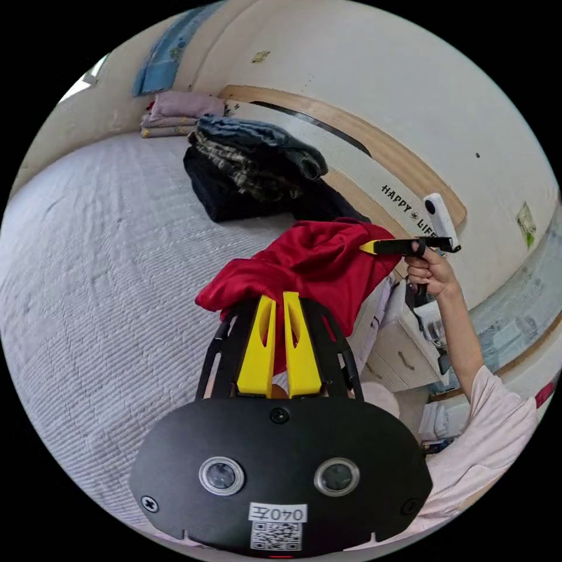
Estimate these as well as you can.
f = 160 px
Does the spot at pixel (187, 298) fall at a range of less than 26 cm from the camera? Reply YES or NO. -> NO.
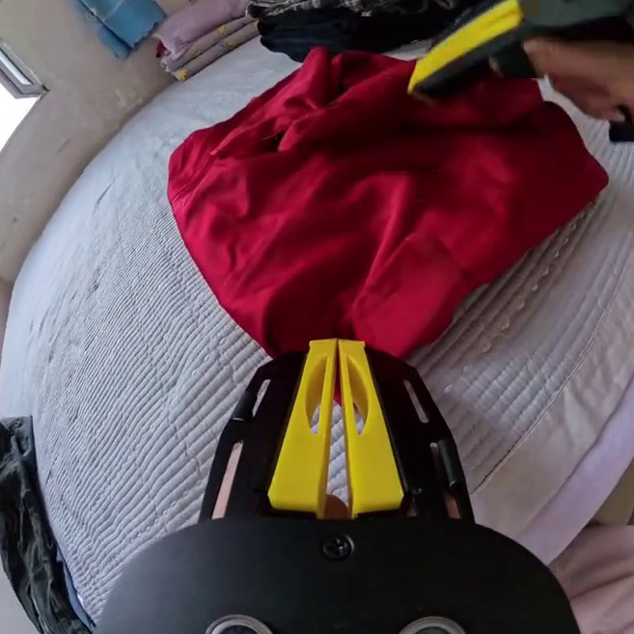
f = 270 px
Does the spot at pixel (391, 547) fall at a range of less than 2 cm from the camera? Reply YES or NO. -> NO.
